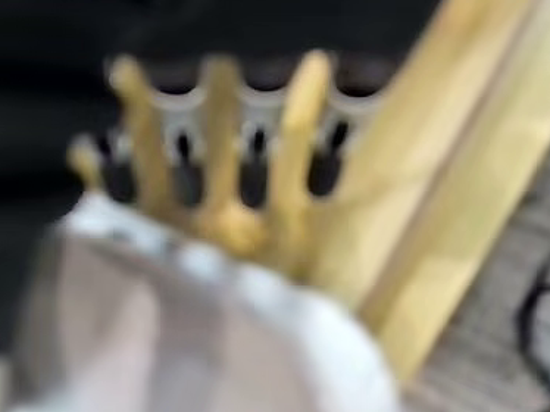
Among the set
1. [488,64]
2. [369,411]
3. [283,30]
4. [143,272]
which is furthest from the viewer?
[488,64]

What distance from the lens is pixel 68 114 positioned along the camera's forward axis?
2.50 inches

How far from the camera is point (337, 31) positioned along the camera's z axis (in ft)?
0.284

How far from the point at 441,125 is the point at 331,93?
95mm

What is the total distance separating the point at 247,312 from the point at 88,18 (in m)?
0.115

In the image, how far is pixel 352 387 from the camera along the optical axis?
0.140 m

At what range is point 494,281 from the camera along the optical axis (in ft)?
1.414

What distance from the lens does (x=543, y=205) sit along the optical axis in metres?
0.436

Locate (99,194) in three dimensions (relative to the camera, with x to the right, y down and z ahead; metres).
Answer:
(-0.065, -0.004, 0.170)

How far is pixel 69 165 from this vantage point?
72mm

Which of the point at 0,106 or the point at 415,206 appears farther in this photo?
the point at 415,206

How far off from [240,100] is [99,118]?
0.058 m

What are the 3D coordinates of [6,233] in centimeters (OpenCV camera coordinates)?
(-4.1, 0.4, 6.8)

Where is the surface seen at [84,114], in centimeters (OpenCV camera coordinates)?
(-2.6, -1.3, 6.5)

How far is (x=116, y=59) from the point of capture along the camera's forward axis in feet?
0.231

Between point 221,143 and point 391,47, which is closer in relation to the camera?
point 391,47

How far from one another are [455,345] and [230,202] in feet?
1.003

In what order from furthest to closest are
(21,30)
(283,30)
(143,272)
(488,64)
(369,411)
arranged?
(488,64) → (143,272) → (369,411) → (283,30) → (21,30)

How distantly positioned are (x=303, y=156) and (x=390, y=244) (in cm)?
5.2

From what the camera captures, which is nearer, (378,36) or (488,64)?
(378,36)

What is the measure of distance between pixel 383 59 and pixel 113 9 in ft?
0.180

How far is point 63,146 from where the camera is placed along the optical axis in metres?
0.068

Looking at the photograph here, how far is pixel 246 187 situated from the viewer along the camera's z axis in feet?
0.477
